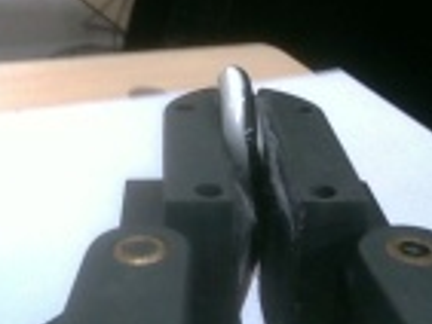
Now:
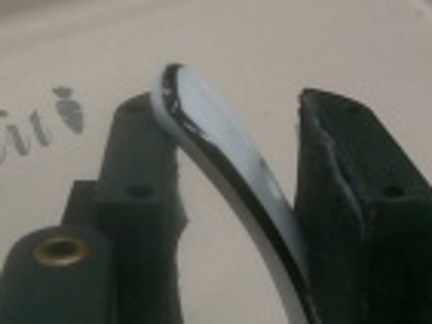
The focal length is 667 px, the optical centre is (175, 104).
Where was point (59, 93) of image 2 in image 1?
out of view
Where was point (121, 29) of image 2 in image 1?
out of view
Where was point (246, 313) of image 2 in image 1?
out of view
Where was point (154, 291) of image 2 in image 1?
on the gripper
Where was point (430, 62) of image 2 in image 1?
out of view
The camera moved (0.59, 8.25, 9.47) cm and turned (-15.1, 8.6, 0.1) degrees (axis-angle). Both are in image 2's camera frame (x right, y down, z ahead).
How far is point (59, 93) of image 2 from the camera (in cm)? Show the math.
In image 1: out of view, so can't triangulate
Depth: about 21.1 cm
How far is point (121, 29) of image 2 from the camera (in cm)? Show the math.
In image 1: out of view, so can't triangulate
Depth: about 24.7 cm
